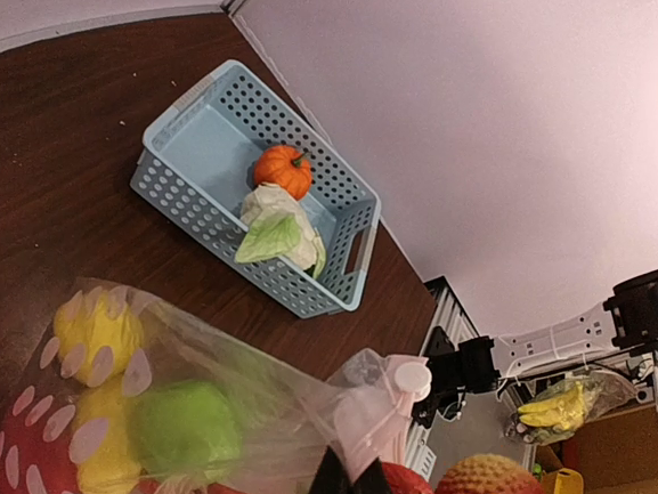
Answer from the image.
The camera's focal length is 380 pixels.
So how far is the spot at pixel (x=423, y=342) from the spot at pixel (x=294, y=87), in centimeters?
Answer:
53.2 cm
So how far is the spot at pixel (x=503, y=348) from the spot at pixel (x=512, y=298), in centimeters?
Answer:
25.8 cm
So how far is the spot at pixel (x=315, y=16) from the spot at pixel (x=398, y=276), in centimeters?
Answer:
49.4 cm
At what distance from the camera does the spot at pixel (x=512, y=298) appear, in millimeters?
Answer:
727 mm
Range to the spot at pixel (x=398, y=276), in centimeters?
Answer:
67.6 cm
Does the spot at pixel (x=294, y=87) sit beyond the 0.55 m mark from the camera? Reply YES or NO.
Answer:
YES
